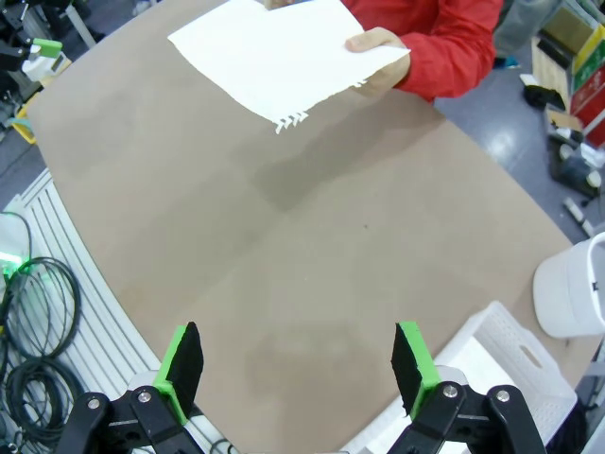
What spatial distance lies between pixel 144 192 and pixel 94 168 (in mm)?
129

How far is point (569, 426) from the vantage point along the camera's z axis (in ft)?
3.456

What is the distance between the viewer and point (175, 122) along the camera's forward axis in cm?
54.6

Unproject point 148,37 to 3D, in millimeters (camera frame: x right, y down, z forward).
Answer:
(-347, -446, 627)

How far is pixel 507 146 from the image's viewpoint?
154.5 centimetres

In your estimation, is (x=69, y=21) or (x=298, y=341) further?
(x=69, y=21)

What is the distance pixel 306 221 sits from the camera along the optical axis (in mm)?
487

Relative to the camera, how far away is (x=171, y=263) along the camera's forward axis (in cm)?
47.2

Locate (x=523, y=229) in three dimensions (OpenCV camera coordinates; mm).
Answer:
(356, -10, 477)

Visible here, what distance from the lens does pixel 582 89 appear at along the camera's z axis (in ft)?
5.048

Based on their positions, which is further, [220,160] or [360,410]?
[220,160]

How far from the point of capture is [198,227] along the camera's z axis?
1.599ft

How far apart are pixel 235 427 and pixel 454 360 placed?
309 millimetres

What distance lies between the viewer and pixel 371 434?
1.125 feet

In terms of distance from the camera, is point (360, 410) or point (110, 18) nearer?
point (360, 410)

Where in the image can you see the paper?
(285, 59)

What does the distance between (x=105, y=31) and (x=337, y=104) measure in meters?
2.293

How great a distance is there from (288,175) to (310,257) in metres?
0.130
